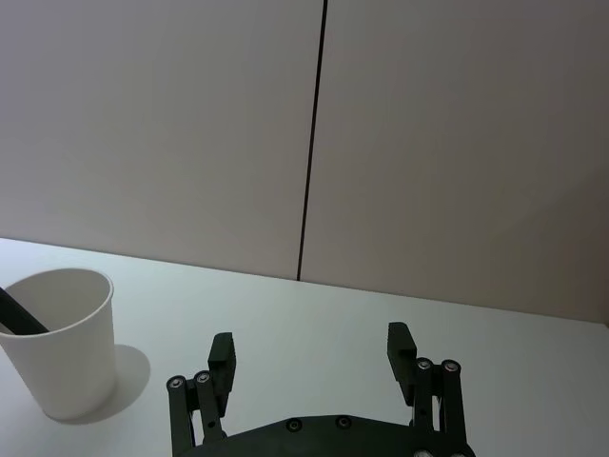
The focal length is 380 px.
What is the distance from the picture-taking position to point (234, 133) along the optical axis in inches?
17.44

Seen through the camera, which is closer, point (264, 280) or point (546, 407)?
point (546, 407)

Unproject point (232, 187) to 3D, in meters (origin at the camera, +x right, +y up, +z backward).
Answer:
(-0.088, 0.053, -0.478)

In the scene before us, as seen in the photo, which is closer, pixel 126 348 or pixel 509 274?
pixel 126 348

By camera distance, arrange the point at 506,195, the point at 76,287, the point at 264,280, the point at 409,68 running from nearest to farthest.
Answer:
the point at 76,287, the point at 409,68, the point at 506,195, the point at 264,280

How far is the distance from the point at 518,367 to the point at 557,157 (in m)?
0.244

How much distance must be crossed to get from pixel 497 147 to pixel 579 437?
1.011 ft

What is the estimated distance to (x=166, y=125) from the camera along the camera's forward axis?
1.474 feet

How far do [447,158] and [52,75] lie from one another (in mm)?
469

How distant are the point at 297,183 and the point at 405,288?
0.694 ft

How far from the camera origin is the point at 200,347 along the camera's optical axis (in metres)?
0.417

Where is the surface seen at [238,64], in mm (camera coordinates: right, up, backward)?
(-69, 178, -404)

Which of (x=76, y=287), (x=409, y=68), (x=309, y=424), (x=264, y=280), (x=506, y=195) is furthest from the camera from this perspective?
(x=264, y=280)

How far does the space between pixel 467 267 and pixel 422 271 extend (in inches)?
2.27

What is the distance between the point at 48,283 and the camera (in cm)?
32.4

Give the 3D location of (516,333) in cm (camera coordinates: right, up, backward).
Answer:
(27.8, -13.6, -48.2)

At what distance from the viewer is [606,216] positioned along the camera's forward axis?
0.424 m

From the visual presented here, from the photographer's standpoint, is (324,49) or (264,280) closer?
(324,49)

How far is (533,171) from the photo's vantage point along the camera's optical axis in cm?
41.2

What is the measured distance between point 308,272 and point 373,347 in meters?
0.138

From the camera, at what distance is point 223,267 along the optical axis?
0.543 meters

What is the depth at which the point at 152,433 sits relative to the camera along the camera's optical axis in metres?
0.336

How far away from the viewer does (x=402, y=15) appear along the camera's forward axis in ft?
1.177
